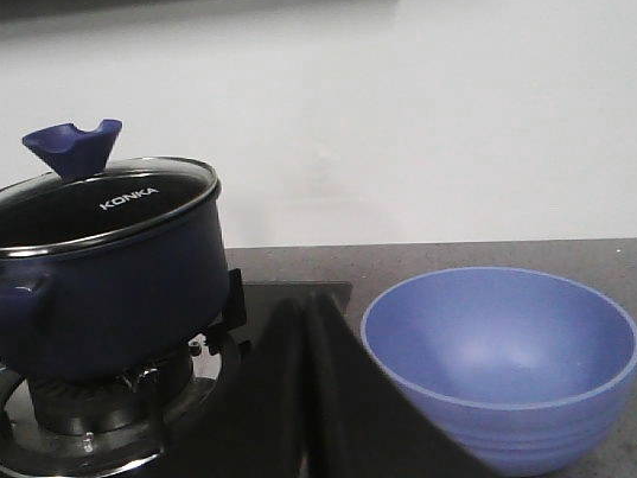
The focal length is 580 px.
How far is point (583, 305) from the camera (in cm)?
35.2
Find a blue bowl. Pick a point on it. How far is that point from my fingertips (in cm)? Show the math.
Where the fingertips would meet: at (310, 338), depth ≈ 11.7 cm
Blue bowl: at (514, 358), depth ≈ 36.5 cm
Ahead = object depth − fingertip depth = 36.5 − 11.7 = 24.8 cm
Right of the fingertips ≈ 12.8 cm
Down from the fingertips ≈ 7.9 cm
Distance = √(ahead² + right² + down²) = √(24.8² + 12.8² + 7.9²) = 29.0 cm
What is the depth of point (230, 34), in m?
0.595
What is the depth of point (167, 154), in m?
0.653
